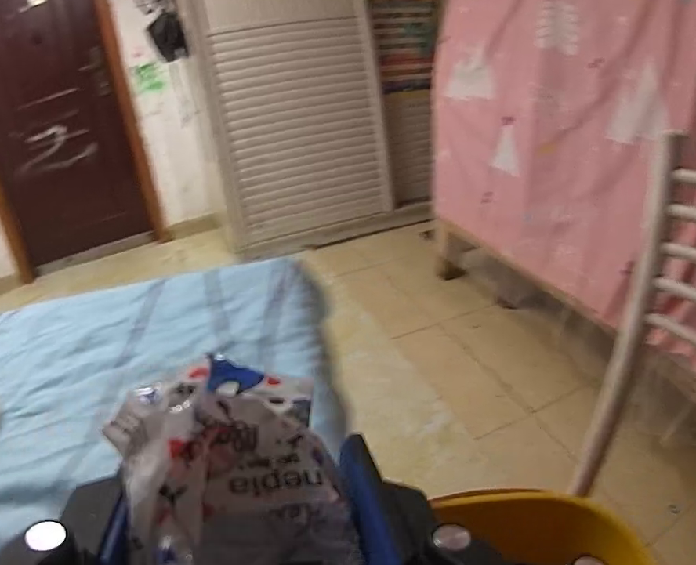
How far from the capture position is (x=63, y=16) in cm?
187.5

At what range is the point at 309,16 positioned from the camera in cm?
180.6

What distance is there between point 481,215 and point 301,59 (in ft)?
3.254

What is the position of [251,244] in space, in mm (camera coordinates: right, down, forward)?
(-428, -171, 2126)

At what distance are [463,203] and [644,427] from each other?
0.917m

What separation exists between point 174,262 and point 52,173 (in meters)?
0.849

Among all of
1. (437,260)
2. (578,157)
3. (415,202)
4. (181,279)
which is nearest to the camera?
(181,279)

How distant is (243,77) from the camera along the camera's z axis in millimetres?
1808

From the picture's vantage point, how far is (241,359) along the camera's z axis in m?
0.268

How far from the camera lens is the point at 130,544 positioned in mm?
72

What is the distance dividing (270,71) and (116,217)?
121.8cm

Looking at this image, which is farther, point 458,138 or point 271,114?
point 271,114

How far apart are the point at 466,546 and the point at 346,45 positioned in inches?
83.98

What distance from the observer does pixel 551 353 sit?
1.425 meters

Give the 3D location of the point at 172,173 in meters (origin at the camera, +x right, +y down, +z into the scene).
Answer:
(-0.919, -0.602, 2.427)

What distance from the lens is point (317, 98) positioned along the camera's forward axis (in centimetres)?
196.8

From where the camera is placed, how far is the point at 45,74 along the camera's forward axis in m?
1.952

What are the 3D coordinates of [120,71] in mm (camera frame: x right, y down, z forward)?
(-1082, -1102, 2078)

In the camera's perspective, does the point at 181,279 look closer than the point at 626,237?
Yes

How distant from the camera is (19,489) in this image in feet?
0.583

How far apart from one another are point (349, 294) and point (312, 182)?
1.916 ft

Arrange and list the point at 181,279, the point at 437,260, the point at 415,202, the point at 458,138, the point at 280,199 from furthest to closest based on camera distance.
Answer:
1. the point at 415,202
2. the point at 280,199
3. the point at 437,260
4. the point at 458,138
5. the point at 181,279
